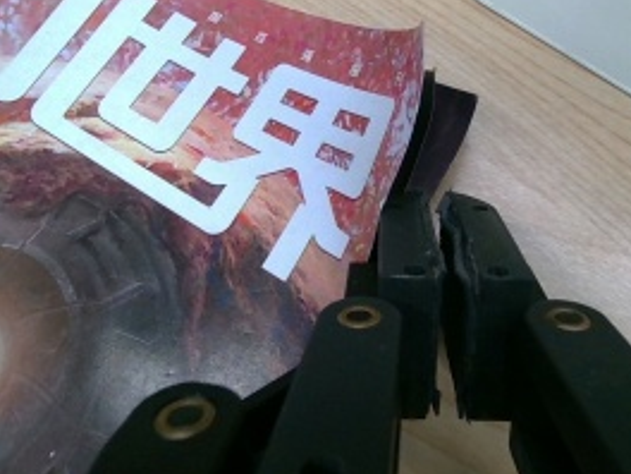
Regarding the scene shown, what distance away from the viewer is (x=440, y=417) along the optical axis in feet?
0.34

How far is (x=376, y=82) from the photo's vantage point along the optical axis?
97mm

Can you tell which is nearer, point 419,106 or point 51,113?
point 419,106

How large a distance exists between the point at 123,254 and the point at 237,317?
28mm

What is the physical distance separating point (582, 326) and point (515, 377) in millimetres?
13

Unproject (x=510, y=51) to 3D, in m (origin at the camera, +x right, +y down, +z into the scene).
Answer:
(0.048, -0.045, 0.120)

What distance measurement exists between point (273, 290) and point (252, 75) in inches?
1.74

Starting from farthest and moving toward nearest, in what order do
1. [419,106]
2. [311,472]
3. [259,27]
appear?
[259,27], [419,106], [311,472]

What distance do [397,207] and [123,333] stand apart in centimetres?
5.4

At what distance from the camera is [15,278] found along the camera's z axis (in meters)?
0.12

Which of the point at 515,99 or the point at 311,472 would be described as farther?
the point at 515,99

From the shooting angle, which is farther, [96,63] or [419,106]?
[96,63]

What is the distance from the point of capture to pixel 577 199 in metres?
0.11

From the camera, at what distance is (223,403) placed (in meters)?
0.06

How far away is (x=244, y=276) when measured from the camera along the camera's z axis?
9.3cm

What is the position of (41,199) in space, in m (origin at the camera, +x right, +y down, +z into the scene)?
(-0.059, -0.008, 0.123)

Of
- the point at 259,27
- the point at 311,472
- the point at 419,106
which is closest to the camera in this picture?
the point at 311,472

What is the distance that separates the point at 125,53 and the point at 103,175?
0.03 metres

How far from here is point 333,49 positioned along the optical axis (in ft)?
0.34

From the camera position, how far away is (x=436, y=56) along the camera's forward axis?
12.3 centimetres

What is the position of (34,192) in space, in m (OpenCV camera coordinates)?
(-0.061, -0.010, 0.123)

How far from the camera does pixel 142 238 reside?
0.10m

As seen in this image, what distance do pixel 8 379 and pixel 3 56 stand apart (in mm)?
76
